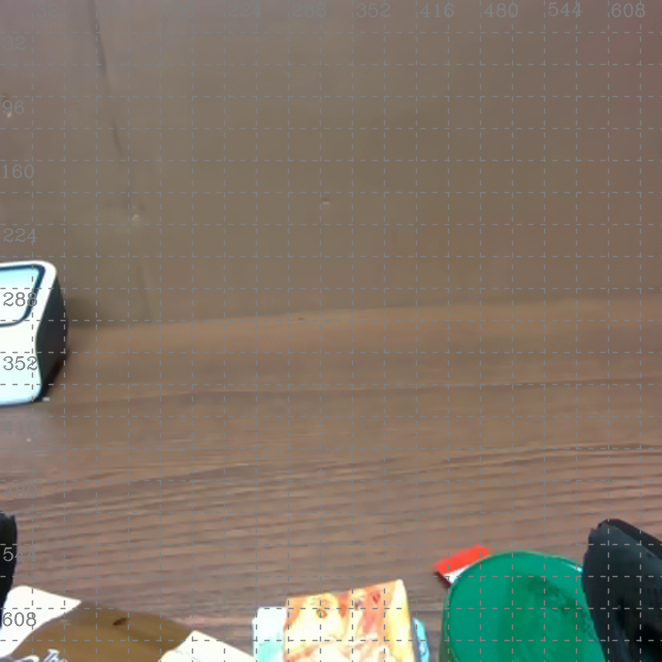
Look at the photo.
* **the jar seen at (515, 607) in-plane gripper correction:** 0.07 metres right; 0.09 metres down
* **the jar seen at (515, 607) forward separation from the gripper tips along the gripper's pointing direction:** 0.07 metres
